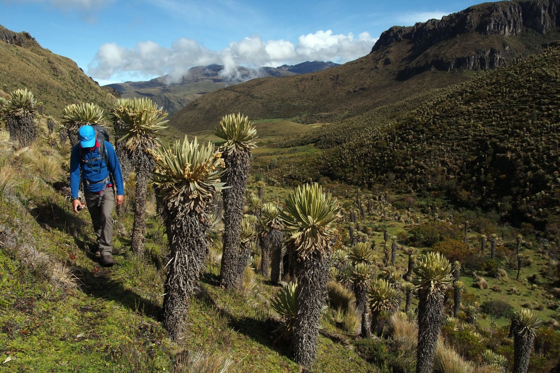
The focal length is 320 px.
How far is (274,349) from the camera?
18.2ft

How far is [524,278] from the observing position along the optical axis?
19328 mm

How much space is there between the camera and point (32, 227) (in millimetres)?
4715

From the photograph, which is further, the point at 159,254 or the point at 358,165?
the point at 358,165

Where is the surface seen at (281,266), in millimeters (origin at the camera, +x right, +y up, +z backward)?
(65, -2777, -10938)

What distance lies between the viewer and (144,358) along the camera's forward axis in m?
3.35

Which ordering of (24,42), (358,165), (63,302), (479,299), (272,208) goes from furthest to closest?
(24,42)
(358,165)
(479,299)
(272,208)
(63,302)

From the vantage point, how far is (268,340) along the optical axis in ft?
18.7

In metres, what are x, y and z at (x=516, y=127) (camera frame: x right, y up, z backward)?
(23.95, 6.02, -32.00)

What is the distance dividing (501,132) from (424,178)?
339 inches

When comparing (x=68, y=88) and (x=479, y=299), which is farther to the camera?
(x=68, y=88)

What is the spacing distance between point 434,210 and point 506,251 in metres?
9.04

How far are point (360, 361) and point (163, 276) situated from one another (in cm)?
456

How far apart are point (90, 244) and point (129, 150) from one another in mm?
2146

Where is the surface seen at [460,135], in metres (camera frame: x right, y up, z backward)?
(20.69, 5.84, -36.22)

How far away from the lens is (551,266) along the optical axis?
19.5 m

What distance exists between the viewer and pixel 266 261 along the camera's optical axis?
10.9 m

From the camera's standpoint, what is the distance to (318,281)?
5.41 meters

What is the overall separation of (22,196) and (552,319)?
2070cm

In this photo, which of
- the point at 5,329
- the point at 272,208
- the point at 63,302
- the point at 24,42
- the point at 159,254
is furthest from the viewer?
the point at 24,42

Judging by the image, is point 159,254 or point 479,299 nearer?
point 159,254

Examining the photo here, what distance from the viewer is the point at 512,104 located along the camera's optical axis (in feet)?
114

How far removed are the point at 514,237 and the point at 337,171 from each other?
23205 mm
